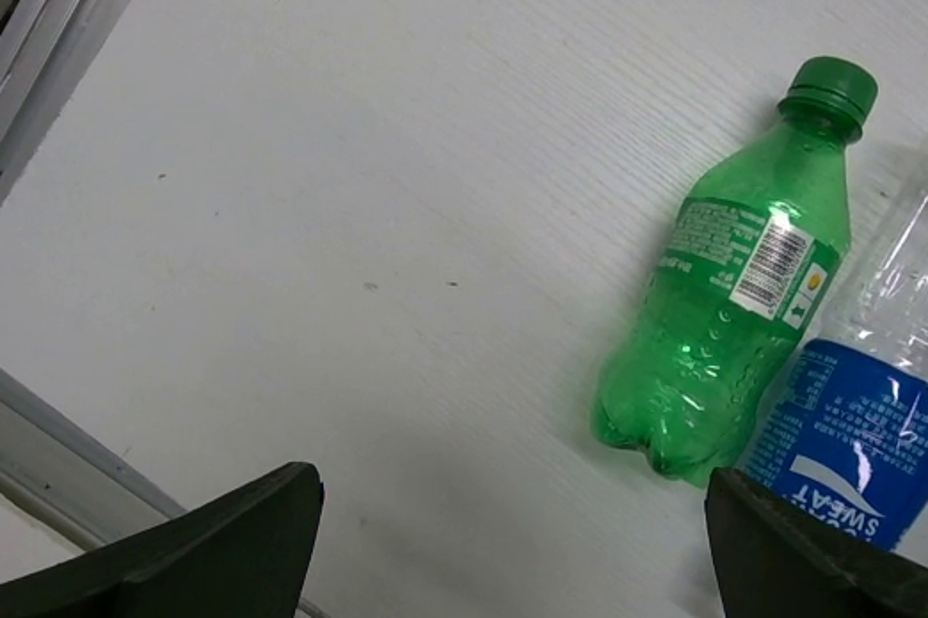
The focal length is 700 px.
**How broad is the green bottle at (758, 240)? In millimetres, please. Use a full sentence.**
The green bottle at (758, 240) is roughly 56 millimeters across.

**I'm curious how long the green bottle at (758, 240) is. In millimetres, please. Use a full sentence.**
Measured end to end, the green bottle at (758, 240) is approximately 153 millimeters.

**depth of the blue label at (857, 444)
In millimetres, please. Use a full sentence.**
Looking through the camera, the blue label at (857, 444) is about 241 millimeters away.

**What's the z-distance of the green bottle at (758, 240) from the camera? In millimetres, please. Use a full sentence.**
In camera coordinates, the green bottle at (758, 240) has a depth of 230 millimeters.

